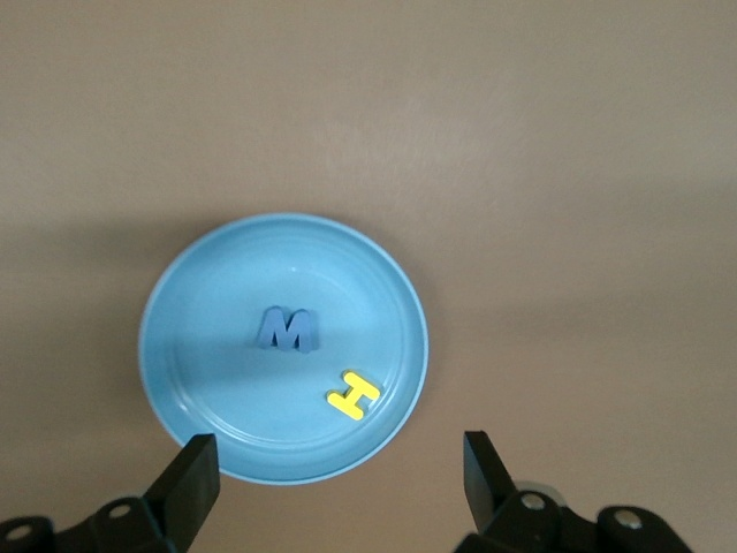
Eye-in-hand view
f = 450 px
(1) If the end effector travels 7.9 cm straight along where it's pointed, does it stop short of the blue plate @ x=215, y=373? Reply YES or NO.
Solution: YES
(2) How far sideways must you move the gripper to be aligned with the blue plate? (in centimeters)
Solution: left: 10.0 cm
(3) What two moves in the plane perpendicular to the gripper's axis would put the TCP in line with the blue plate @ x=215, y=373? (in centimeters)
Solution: left: 10.0 cm, then down: 2.8 cm
